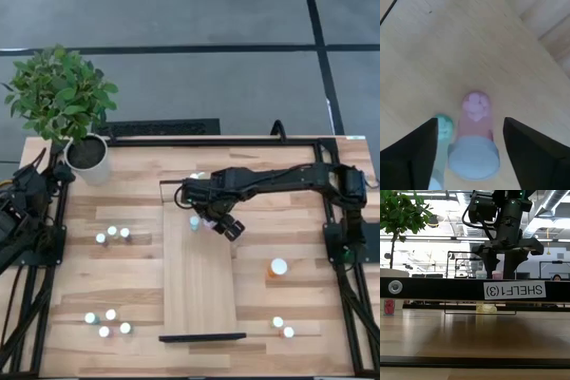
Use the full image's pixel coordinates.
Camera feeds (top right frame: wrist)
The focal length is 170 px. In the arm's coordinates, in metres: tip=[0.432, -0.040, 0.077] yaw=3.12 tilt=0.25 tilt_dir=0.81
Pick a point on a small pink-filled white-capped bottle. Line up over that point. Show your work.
Small pink-filled white-capped bottle: at (474, 138)
Spot straight below the gripper: (471, 124)
Gap right in the picture ≈ 0.003 m
Gap up in the picture ≈ 0.009 m (measured parallel to the ground, though from here the point appears below the landing spot)
Picture right, in the arm's axes = (cos(yaw), sin(yaw)) = (cos(3.12), sin(3.12)) = (-1.000, 0.022)
Picture up, in the arm's axes = (-sin(yaw), cos(yaw)) = (-0.022, -1.000)
Move = gap right × picture right + gap up × picture up = 0.003 × (-1.000, 0.022) + 0.009 × (-0.022, -1.000) = (-0.003, -0.009) m
New position = tip + move = (0.432, -0.040) + (-0.003, -0.009) = (0.429, -0.049) m
Distance to move = √((-0.003)² + (-0.009)²) = 0.009 m
Lined up before the move (within 0.02 m)? 0.009 < 0.02, so yes
